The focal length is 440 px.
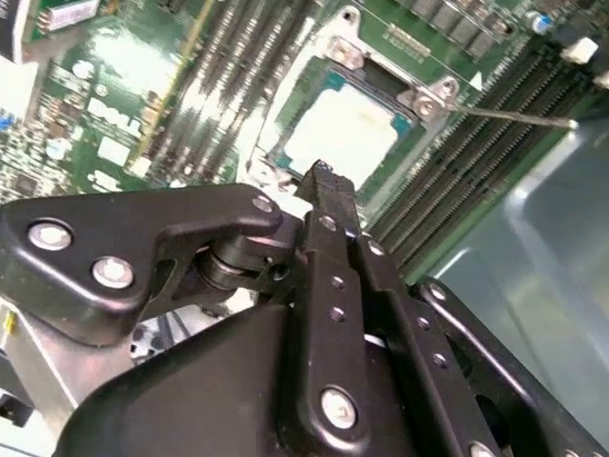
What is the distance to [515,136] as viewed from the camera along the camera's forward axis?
0.705 feet

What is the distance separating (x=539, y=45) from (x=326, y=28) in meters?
0.092

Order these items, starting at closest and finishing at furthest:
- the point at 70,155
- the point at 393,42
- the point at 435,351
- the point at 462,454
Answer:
the point at 462,454, the point at 435,351, the point at 393,42, the point at 70,155

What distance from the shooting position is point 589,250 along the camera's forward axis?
0.181 metres

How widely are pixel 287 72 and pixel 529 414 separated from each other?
16.2 centimetres

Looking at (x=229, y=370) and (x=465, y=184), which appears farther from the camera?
(x=465, y=184)

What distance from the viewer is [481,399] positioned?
105mm

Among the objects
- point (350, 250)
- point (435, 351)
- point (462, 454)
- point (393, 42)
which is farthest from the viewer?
point (393, 42)

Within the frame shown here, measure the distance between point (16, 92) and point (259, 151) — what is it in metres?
0.117

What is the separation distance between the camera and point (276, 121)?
0.696 ft

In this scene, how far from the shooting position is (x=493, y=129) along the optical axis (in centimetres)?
21.3

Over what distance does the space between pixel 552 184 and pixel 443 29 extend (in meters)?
0.093

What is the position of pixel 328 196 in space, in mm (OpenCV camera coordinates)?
(8, -11, 145)

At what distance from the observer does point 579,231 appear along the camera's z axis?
0.620ft

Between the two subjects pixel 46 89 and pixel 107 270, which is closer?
pixel 107 270

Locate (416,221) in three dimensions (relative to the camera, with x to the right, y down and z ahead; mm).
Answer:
(61, -4, 242)

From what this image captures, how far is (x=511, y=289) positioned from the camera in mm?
204

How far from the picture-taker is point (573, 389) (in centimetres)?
15.7

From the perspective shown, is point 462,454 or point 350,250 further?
point 350,250

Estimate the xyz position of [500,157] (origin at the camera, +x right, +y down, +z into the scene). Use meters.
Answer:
(0.097, -0.035, 0.221)

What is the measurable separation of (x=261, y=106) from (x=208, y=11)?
0.046 metres

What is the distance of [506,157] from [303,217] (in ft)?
0.469

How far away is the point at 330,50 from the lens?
0.192 m
